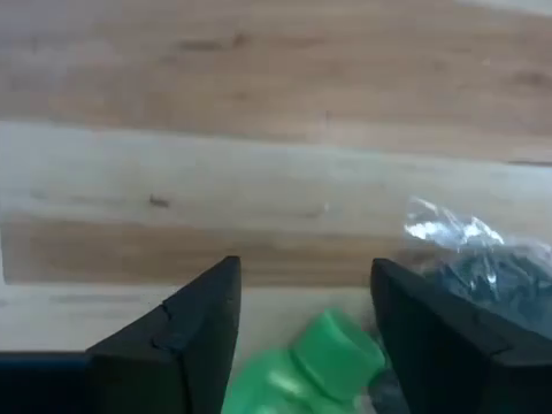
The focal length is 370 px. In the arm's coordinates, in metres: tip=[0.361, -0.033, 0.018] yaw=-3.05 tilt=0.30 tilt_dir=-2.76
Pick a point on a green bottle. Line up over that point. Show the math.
Green bottle: pixel (308, 378)
Where the gripper would land: (294, 262)
Error right in the picture ≈ -0.001 m
Error up in the picture ≈ -0.032 m
Picture right, in the arm's axes = (cos(yaw), sin(yaw)) = (cos(-3.05), sin(-3.05)) = (-0.996, -0.091)
Picture up, in the arm's axes = (-sin(yaw), cos(yaw)) = (0.091, -0.996)
Move = error right · picture right + error up · picture up = -0.001 · (-0.996, -0.091) + (-0.032) · (0.091, -0.996) = (-0.002, 0.032) m
New position = tip + move = (0.361, -0.033) + (-0.002, 0.032) = (0.359, -0.001) m
Distance to move = √((-0.002)² + 0.032²) = 0.032 m
Lined up before the move (within 0.02 m)? 0.032 ≥ 0.02, so no
